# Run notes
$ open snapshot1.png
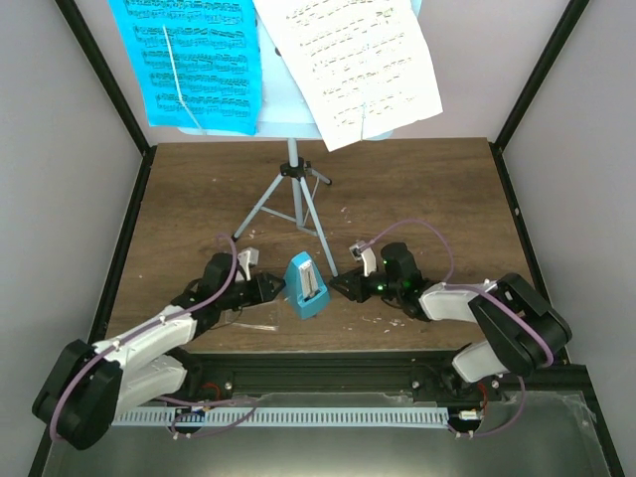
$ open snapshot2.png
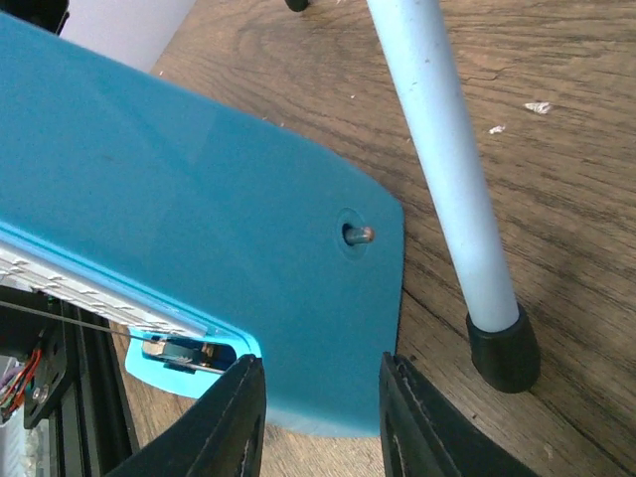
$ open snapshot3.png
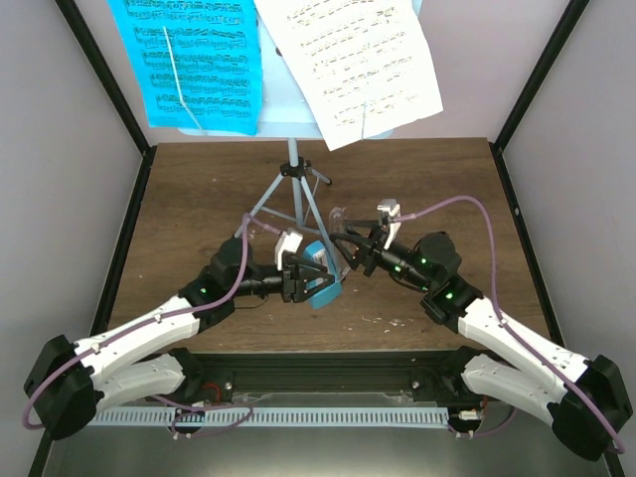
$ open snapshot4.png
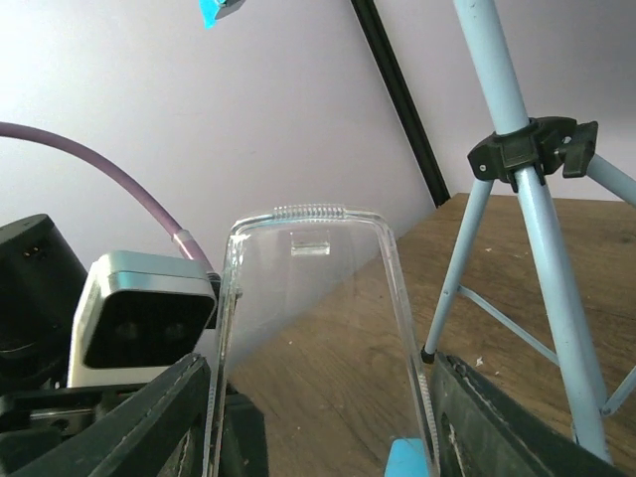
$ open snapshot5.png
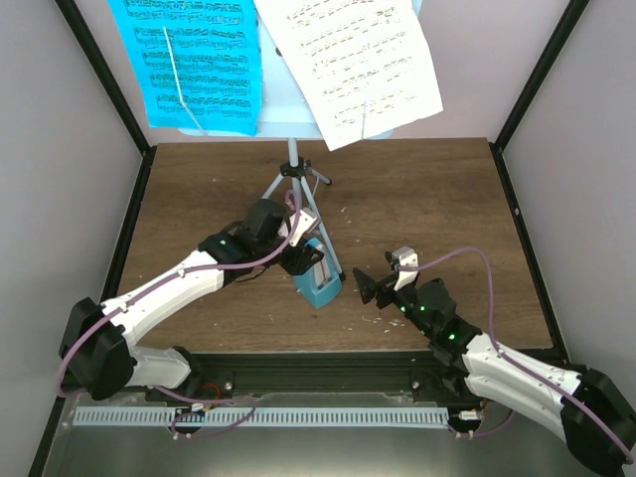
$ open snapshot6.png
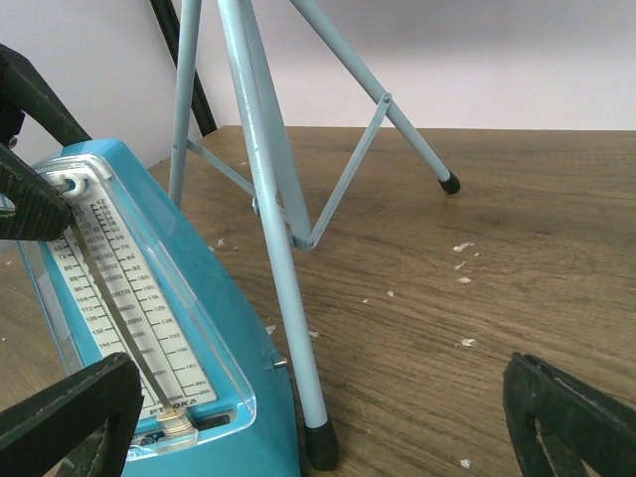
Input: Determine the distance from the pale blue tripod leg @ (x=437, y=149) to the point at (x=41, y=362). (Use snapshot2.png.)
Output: Around 410 millimeters, point to point.
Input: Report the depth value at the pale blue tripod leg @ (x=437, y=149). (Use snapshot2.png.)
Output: Somewhere near 87 millimeters.
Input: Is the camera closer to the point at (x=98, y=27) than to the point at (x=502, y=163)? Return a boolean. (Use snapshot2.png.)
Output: False
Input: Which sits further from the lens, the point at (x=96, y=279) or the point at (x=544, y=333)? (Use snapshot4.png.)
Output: It's the point at (x=544, y=333).
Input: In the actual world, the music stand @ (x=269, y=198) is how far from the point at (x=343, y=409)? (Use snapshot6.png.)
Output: roughly 149 millimeters
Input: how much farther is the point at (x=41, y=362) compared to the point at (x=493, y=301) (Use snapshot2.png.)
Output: Around 249 millimeters deeper.
